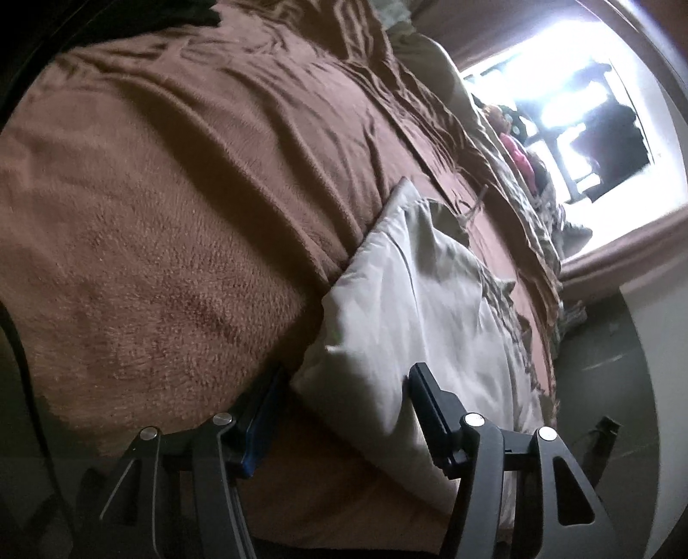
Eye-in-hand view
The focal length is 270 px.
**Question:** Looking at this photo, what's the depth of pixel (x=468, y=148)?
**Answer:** Around 67.4 cm

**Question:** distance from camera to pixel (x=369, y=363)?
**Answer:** Around 9.1 cm

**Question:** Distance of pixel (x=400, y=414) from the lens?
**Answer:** Around 9.8 cm

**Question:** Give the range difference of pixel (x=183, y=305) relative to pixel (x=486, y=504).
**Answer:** Around 4.9 cm

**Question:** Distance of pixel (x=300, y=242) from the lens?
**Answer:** Around 14.1 cm

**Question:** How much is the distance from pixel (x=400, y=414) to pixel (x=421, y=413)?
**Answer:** Around 0.9 cm

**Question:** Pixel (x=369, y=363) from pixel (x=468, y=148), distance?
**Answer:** Around 84.7 cm

